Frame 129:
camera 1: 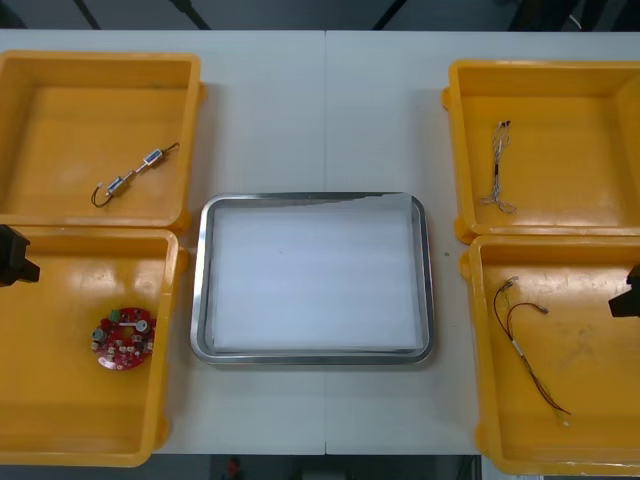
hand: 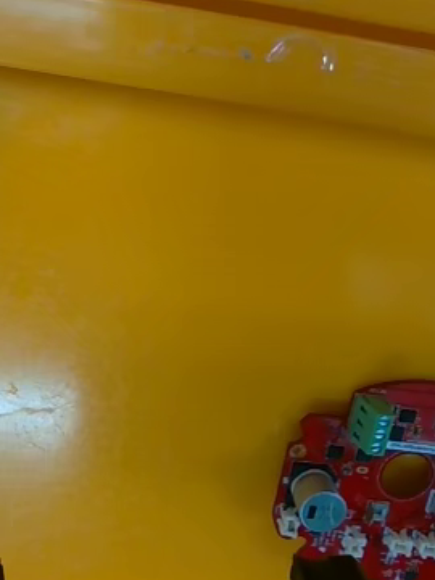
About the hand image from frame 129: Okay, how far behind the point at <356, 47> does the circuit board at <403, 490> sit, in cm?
Roughly 12.8 cm farther from the camera.
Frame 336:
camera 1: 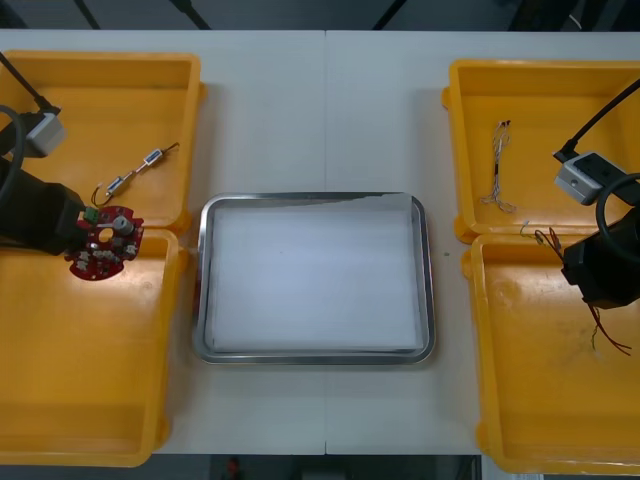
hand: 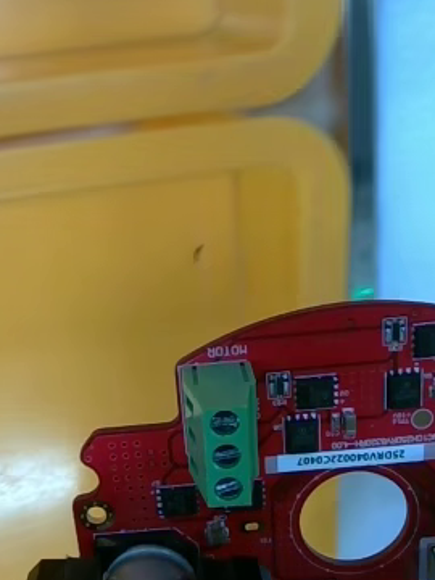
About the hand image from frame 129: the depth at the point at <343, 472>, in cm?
It's about 23.3 cm away.
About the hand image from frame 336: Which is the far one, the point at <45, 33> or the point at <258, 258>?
The point at <258, 258>, it's more distant.
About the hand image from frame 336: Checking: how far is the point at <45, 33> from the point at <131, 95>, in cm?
About 7.1 cm, straight-line.
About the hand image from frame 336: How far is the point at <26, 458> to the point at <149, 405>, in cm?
approx 6.3 cm
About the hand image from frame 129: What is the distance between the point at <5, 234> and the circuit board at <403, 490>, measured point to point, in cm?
Roughly 17.1 cm.
